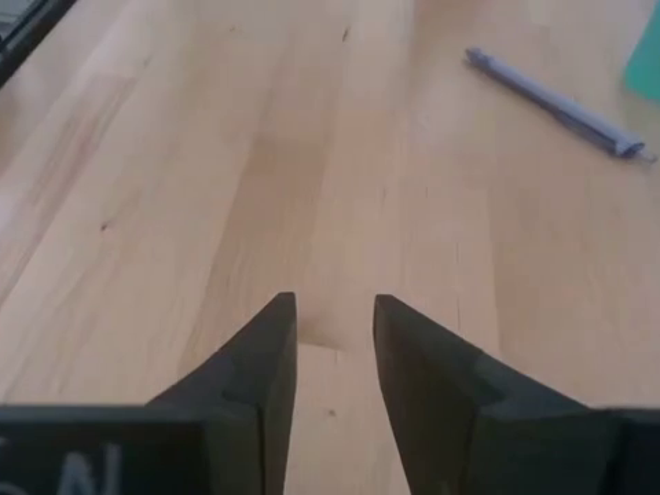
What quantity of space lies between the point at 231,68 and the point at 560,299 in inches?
10.13

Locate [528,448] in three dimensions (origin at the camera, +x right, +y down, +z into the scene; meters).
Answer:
(0.022, 0.023, 0.052)

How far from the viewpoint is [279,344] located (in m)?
0.08

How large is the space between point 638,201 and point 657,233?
2.2 centimetres

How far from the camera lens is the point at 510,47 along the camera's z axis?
1.146 ft

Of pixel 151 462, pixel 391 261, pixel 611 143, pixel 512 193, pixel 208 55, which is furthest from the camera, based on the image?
pixel 208 55

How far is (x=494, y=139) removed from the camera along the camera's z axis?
0.29m

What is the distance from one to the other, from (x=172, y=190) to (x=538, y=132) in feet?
0.76

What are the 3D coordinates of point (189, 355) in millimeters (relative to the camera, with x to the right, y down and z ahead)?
(-64, 49, 197)

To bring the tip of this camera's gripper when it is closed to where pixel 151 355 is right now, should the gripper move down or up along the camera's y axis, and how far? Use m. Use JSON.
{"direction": "down", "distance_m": 0.030}

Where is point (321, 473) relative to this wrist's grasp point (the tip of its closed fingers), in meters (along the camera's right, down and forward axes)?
(-0.006, 0.070, 0.065)

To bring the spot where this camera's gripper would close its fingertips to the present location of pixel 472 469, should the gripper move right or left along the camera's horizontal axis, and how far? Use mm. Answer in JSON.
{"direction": "right", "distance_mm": 17}

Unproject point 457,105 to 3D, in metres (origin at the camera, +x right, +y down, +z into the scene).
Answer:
(0.085, -0.096, 0.307)

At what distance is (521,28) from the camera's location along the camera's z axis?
0.37 meters

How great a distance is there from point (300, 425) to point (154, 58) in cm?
27.9

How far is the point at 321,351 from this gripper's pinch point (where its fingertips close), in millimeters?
98

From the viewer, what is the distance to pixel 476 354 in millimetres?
77

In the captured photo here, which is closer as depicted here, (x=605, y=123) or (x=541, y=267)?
(x=541, y=267)

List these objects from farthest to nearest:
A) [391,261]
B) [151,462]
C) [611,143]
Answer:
[611,143], [391,261], [151,462]

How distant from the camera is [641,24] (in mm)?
375

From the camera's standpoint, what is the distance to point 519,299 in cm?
22.6

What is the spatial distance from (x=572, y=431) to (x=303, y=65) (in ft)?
1.05

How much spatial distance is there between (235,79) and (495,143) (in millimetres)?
180

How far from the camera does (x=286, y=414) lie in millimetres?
80

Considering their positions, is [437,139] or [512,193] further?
[437,139]

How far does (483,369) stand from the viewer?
0.07m

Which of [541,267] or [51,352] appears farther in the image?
[541,267]
